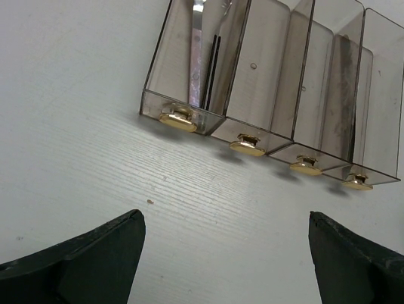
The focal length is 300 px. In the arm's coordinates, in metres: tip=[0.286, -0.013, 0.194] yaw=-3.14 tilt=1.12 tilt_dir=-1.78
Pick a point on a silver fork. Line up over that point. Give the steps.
Silver fork: pixel (198, 53)
Going straight down, the gripper lands at: (161, 230)
Offset right in the image ≈ 0.026 m
Offset up in the image ≈ 0.202 m
Image right, in the arm's axes = (cos(yaw), sin(yaw)) = (cos(-3.14), sin(-3.14)) = (-1.000, -0.002)
Image up, in the arm's axes = (-sin(yaw), cos(yaw)) = (0.002, -1.000)
Move = offset right * image right + offset up * image up = 0.026 * (-1.000, -0.002) + 0.202 * (0.002, -1.000) = (-0.026, -0.202) m
Goal = tip + move = (0.286, -0.013) + (-0.026, -0.202) = (0.260, -0.215) m
Distance to move = sqrt((-0.026)^2 + (-0.202)^2) = 0.204 m
Lined up before the move (within 0.02 m)? 0.204 >= 0.02, so no
